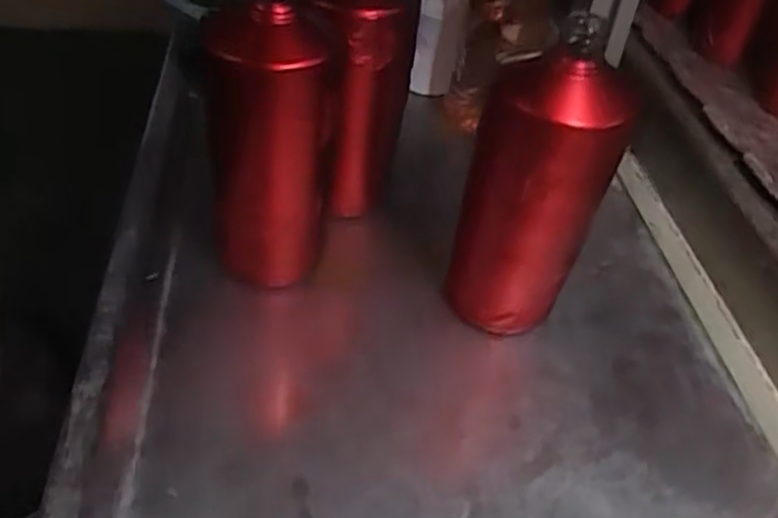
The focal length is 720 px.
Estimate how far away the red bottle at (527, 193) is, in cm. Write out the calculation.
Edges: (602, 18), (470, 324)
Real size ≈ 20.9 cm
Size in the image = √((602 - 470)² + (324 - 18)²) = 333 px
Depth = focal length × real size / size in the image = 720 × 20.9 / 333 = 45.2 cm
